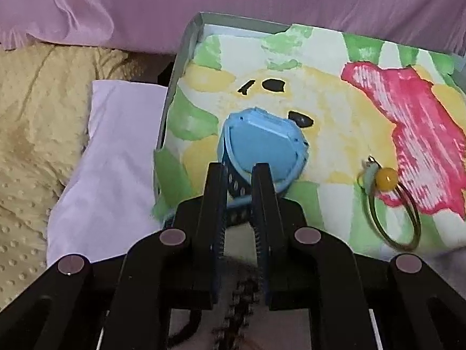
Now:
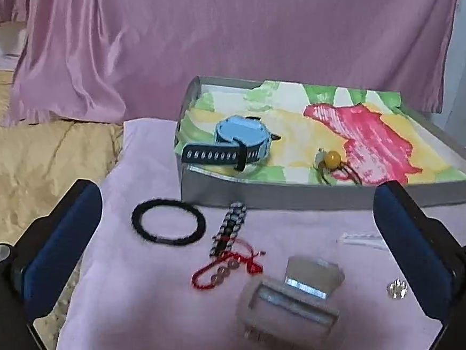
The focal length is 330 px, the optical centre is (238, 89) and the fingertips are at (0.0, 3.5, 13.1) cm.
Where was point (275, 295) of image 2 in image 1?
out of view
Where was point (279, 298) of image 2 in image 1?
out of view
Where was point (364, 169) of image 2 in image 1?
[419, 184]
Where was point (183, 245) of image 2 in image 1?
[171, 345]
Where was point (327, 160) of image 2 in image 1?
[380, 182]
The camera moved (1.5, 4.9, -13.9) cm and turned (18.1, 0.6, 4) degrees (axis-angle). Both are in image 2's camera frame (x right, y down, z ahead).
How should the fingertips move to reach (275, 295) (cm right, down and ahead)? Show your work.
In image 1: out of view, so can't triangulate
Estimated depth ≈ 16.7 cm
Right of the camera ≈ 2.2 cm
Down from the camera ≈ 12.2 cm
Offset = (right, down, depth) − fingertips = (2.2, 12.2, 16.7) − (0.0, 3.5, 13.1) = (2.2, 8.7, 3.6) cm
Is that point where the fingertips would close? no
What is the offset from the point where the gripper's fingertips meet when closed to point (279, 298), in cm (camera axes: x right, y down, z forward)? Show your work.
In image 1: out of view, so can't triangulate
Estimated depth ≈ 16.7 cm
Right of the camera ≈ 2.5 cm
Down from the camera ≈ 12.4 cm
Offset = (right, down, depth) − fingertips = (2.5, 12.4, 16.7) − (0.0, 3.5, 13.1) = (2.5, 8.9, 3.6) cm
Is that point where the fingertips would close? no
